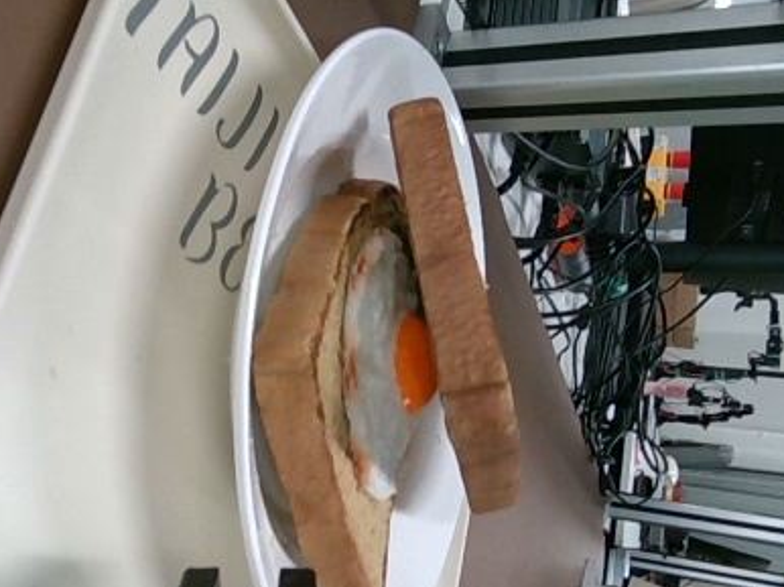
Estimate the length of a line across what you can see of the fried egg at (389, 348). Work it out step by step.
True span ≈ 8.7 cm
Opposite edges: (389, 232), (389, 494)
Span in the image = 494 − 232 = 262 px
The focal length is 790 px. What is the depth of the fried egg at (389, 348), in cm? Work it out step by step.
Distance from the camera = focal length × true span / span in the image = 790 × 8.7 / 262 = 26.2 cm
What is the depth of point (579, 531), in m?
1.069
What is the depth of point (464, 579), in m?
0.525
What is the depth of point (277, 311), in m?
0.217
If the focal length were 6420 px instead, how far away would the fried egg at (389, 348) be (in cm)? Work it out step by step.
Distance from the camera = focal length × true span / span in the image = 6420 × 8.7 / 262 = 213.2 cm
